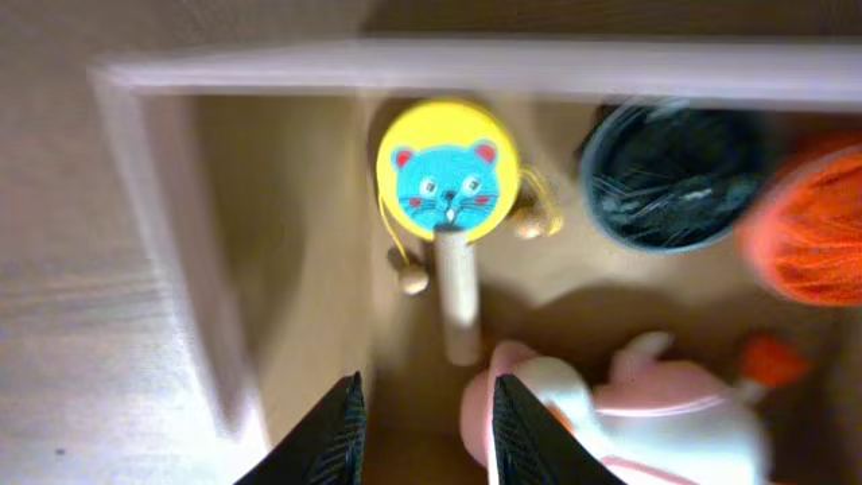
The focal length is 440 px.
The fingertips will meet the pink toy @ (666,423) after a gripper-frame move of 0.081 metres right, 0.049 metres down and 0.036 metres forward.
Your fingertips get to the orange toy @ (800,229) if you move the hand 0.108 metres right, 0.020 metres up and 0.045 metres forward.
For the jaws to point directly at the yellow disc @ (447,155), the camera frame direction is up.
